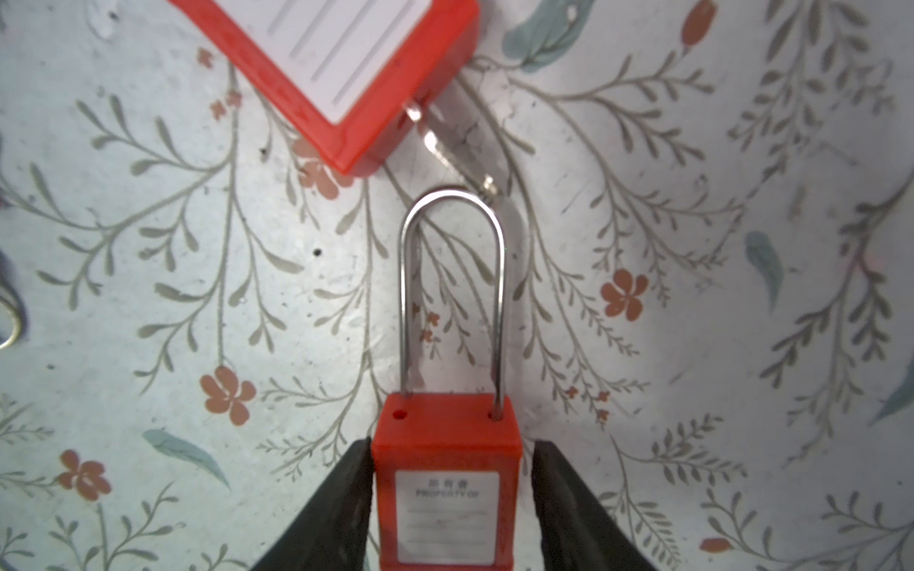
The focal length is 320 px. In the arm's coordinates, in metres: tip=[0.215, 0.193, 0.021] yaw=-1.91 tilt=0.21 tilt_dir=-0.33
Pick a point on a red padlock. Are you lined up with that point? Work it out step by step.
Red padlock: pixel (445, 514)
Spot straight below the gripper: (450, 459)
Error right in the image ≈ -0.002 m
Error up in the image ≈ 0.002 m
Image right, in the arm's axes = (cos(yaw), sin(yaw)) = (cos(-1.91), sin(-1.91)) = (-0.333, -0.943)
Image up, in the arm's axes = (-sin(yaw), cos(yaw)) = (0.943, -0.333)
Move = error right × image right + error up × image up = -0.002 × (-0.333, -0.943) + 0.002 × (0.943, -0.333) = (0.003, 0.001) m
Target = tip + move = (0.215, 0.193) + (0.003, 0.001) = (0.218, 0.194) m
Distance to move = √(0.003² + 0.001²) = 0.003 m
Lined up (within 0.02 m)? 0.003 < 0.02, so yes
